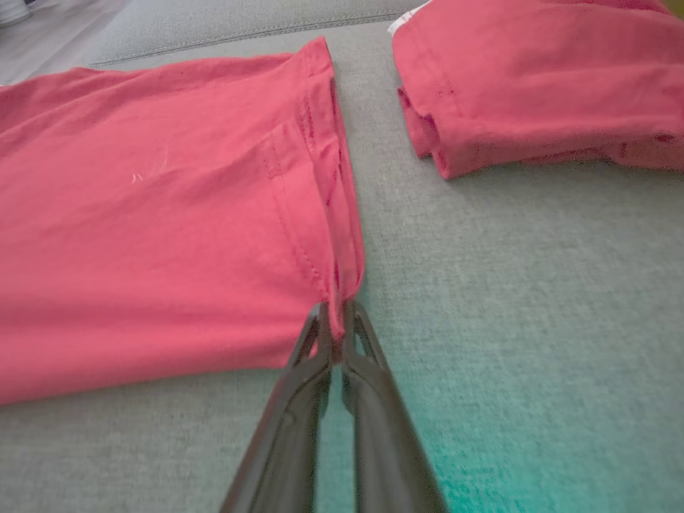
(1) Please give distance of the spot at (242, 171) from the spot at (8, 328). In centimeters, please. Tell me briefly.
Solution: Best guess: 10.3 centimeters.
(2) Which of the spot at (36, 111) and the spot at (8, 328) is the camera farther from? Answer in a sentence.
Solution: My answer is the spot at (36, 111).
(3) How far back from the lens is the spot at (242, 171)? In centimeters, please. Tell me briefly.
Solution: Close to 15.1 centimeters.
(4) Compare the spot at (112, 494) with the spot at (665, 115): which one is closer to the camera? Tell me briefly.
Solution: Closer: the spot at (112, 494)
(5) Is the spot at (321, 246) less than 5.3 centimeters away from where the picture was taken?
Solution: nope
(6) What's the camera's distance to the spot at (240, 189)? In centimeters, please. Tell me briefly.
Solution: Roughly 14.7 centimeters from the viewpoint.
